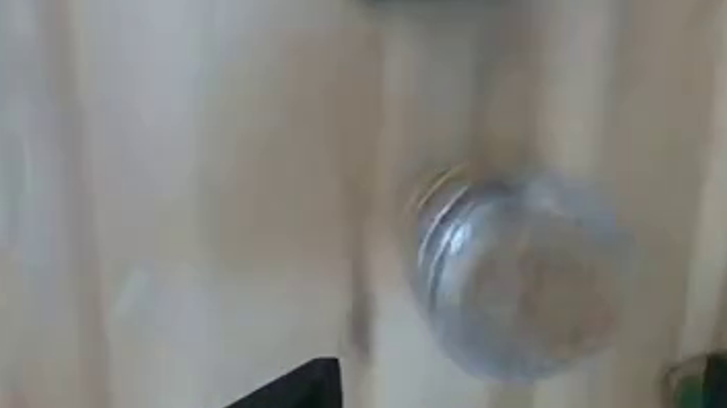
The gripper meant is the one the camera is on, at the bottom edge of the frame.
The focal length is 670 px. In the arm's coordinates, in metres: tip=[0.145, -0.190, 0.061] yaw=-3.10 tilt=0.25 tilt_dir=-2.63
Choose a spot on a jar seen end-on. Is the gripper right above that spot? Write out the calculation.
Jar seen end-on: pixel (526, 273)
Going straight down, the gripper lands at: (434, 281)
Offset right in the image ≈ 0.025 m
Offset up in the image ≈ 0.002 m
Image right, in the arm's axes = (cos(yaw), sin(yaw)) = (cos(-3.10), sin(-3.10)) = (-0.999, -0.042)
Image up, in the arm's axes = (-sin(yaw), cos(yaw)) = (0.042, -0.999)
Move = offset right * image right + offset up * image up = 0.025 * (-0.999, -0.042) + 0.002 * (0.042, -0.999) = (-0.025, -0.003) m
Goal = tip + move = (0.145, -0.190) + (-0.025, -0.003) = (0.120, -0.193) m
Length of the move = sqrt((-0.025)^2 + (-0.003)^2) = 0.025 m
Lined up (within 0.02 m)? 0.025 >= 0.02, so no
